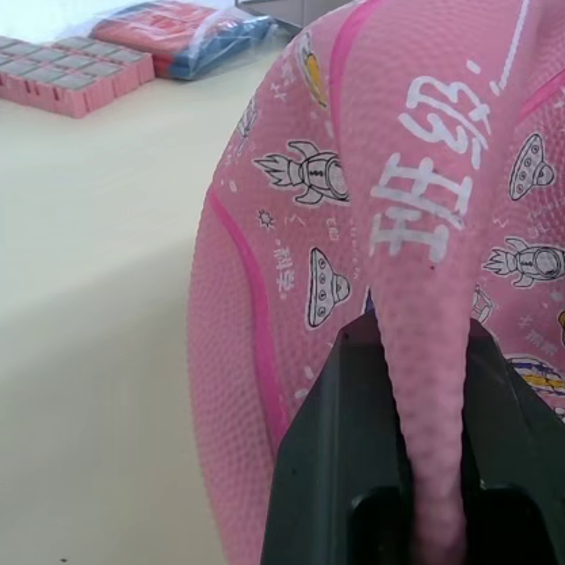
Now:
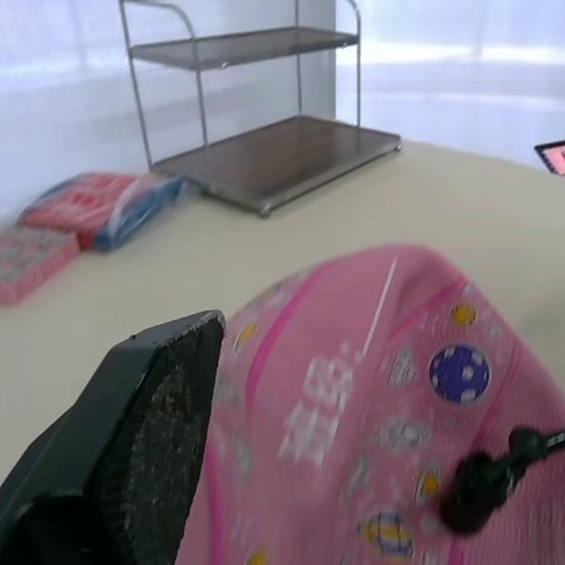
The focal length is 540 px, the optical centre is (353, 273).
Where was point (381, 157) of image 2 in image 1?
hidden
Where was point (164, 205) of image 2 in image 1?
[250, 42]
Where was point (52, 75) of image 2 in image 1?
out of view
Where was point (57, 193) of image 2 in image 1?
[134, 12]
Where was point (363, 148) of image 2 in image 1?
hidden
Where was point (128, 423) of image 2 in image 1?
on the gripper
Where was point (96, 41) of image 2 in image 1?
out of view
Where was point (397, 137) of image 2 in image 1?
hidden
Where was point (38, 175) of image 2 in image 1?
out of view
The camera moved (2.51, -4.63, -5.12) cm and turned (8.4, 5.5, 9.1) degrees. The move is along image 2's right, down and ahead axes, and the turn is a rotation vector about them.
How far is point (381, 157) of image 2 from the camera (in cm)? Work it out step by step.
In image 1: hidden, so can't triangulate
Depth ≈ 73.9 cm
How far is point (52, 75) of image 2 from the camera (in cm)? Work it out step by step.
In image 1: out of view, so can't triangulate
Depth ≈ 58.3 cm
